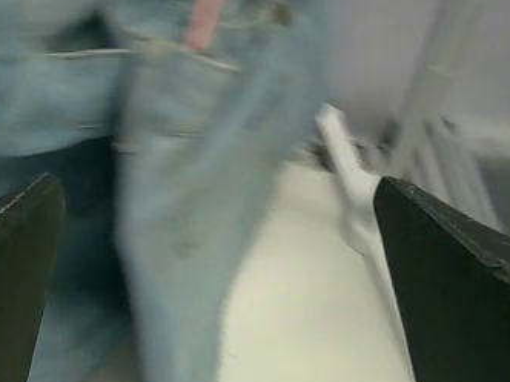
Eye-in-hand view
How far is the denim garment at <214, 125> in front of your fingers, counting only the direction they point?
Roughly 11.9 centimeters ahead of the tips.
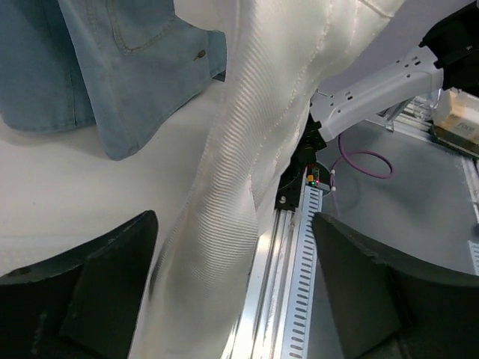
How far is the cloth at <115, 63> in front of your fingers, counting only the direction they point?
Roughly 33.6 centimeters ahead of the tips.
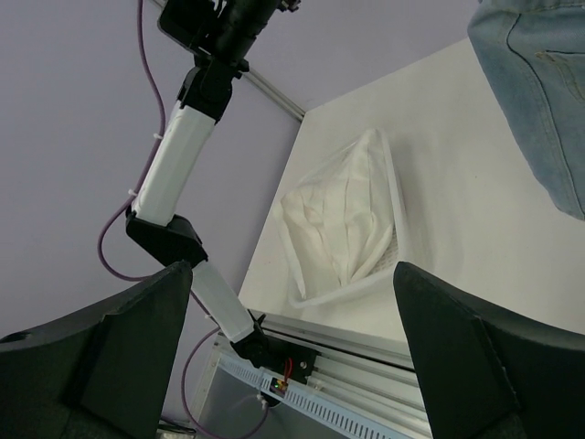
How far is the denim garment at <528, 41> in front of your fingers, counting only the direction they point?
Roughly 23.6 centimeters ahead of the tips.
